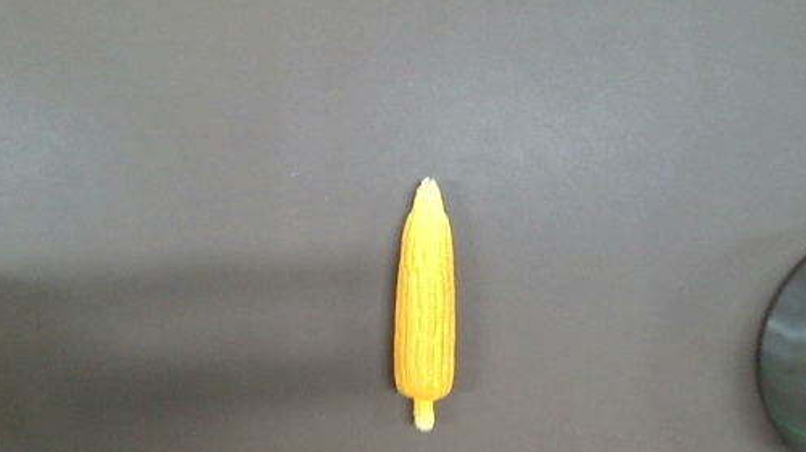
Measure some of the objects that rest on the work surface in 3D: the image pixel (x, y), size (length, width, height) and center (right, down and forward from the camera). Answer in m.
1. yellow toy corn: [425, 296], [0.205, 0.046, 0.040], [0.017, 0.068, 0.510] m

